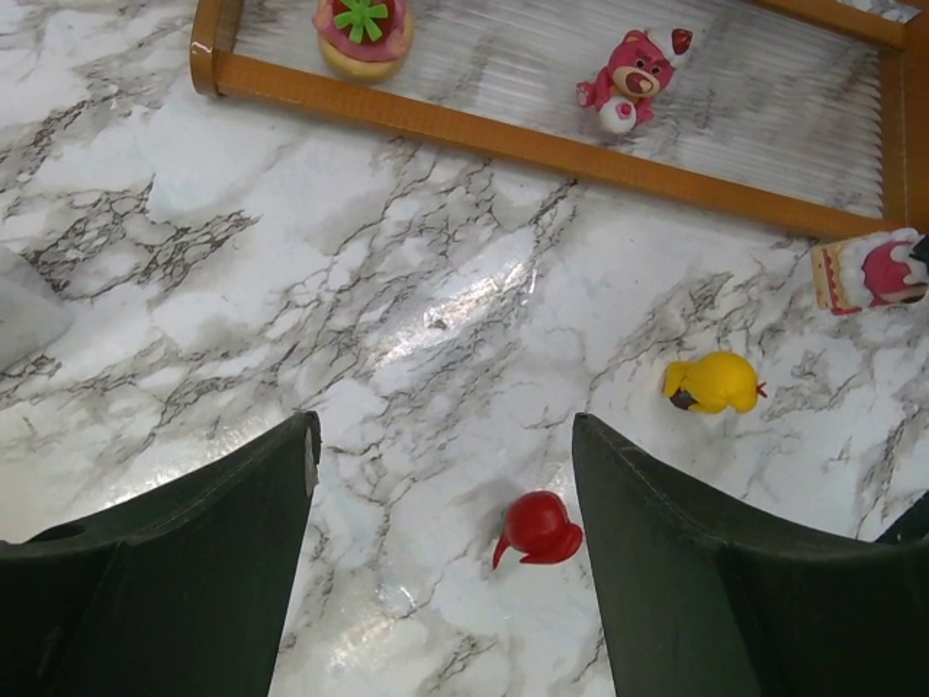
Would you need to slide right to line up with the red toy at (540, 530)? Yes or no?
yes
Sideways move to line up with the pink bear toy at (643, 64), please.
right 10.5 cm
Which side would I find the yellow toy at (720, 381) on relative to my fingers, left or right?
right
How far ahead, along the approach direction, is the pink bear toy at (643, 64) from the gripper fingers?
24.8 cm
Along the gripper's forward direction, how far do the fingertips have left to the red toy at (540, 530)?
3.2 cm
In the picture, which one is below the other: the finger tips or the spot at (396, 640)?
the spot at (396, 640)
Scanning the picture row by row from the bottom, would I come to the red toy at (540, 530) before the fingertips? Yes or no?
yes
